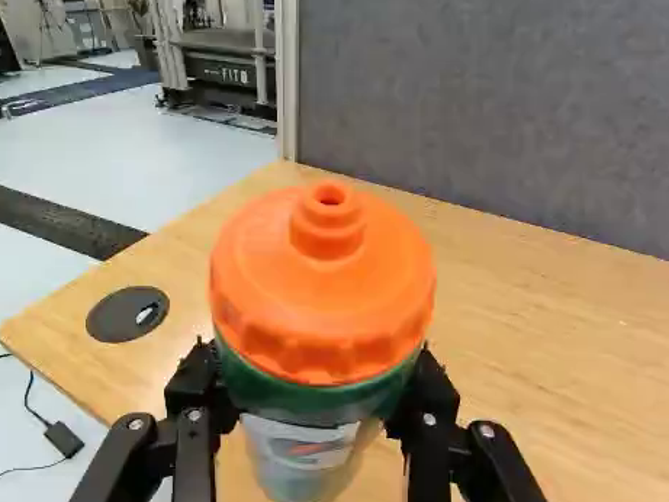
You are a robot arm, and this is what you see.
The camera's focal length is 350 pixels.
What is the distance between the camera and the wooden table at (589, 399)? About 14.2in.
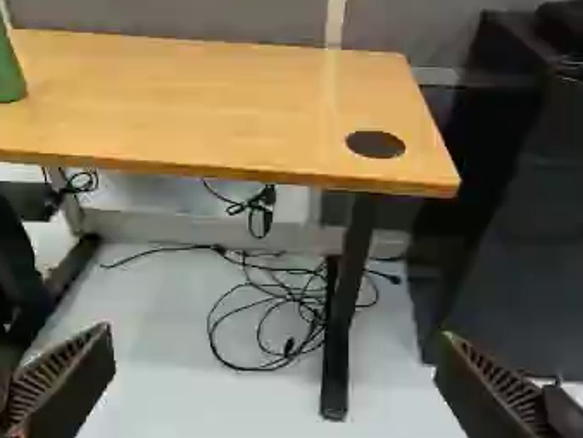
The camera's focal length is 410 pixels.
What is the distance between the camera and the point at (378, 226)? About 56.9in.
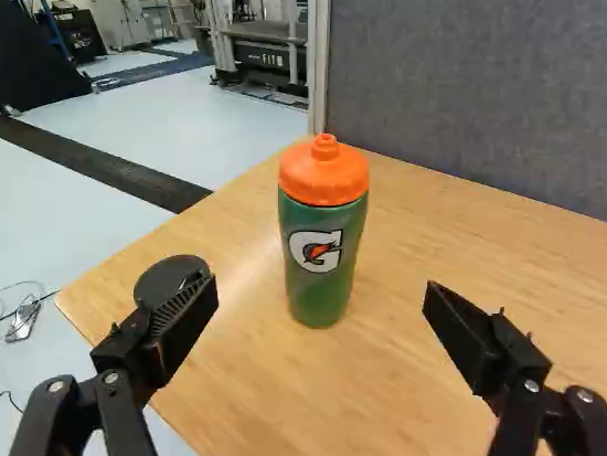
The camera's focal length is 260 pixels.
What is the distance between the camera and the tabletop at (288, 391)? About 10.5in.
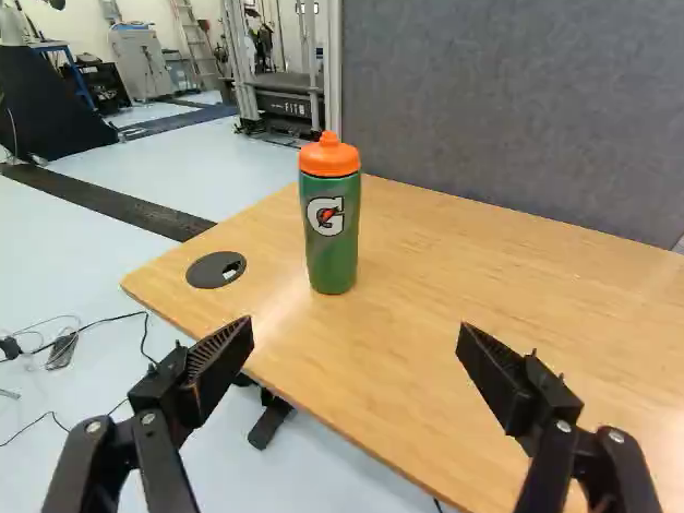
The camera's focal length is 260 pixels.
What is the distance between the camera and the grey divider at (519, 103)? About 20.6in.
